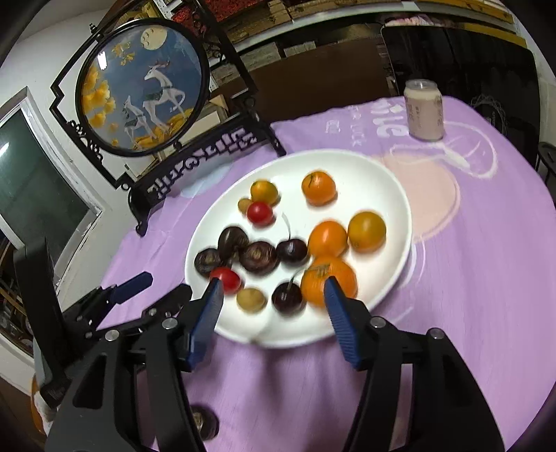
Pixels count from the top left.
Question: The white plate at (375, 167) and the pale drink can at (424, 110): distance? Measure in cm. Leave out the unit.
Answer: 14.4

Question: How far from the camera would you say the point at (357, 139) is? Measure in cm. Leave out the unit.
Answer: 32.7

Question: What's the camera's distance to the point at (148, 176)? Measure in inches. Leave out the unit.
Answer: 17.0

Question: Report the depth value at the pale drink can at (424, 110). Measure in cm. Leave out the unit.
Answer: 21.9

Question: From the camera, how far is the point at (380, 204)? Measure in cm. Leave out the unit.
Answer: 20.7

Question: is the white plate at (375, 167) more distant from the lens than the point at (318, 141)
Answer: No

